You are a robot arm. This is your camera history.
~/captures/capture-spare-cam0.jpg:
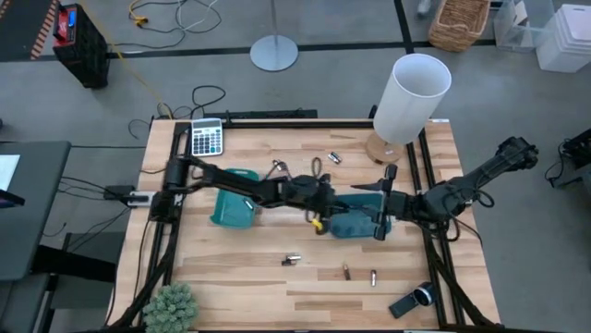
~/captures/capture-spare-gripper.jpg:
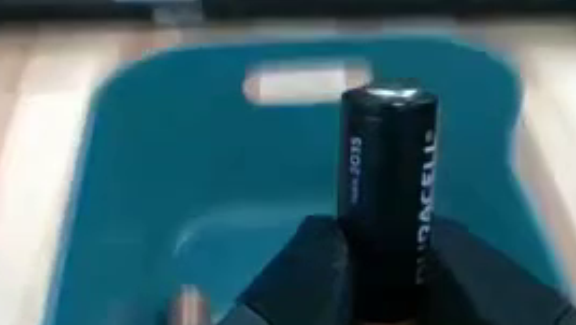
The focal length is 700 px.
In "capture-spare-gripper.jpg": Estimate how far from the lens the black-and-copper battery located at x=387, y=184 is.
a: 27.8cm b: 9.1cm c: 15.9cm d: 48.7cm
b
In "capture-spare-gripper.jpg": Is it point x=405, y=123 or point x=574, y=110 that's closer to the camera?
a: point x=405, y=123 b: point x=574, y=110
a
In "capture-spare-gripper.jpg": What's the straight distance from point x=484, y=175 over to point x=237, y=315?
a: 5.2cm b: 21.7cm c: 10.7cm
b
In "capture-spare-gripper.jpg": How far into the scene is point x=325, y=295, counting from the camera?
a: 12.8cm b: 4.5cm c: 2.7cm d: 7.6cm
d
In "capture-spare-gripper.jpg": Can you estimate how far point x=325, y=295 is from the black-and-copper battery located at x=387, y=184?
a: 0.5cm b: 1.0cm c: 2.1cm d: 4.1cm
c
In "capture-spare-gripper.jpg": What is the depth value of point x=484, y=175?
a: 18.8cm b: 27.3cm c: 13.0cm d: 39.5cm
b
